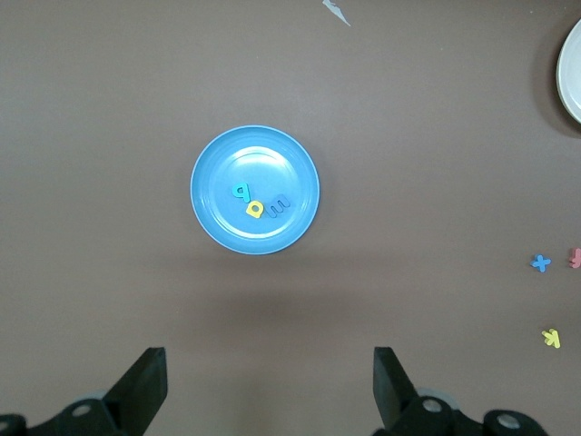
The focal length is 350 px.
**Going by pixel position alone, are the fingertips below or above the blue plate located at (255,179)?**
below

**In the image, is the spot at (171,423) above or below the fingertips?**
below

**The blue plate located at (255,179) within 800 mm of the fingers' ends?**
yes

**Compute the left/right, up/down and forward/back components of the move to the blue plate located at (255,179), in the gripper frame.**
50 mm left, then 95 mm up, then 400 mm forward

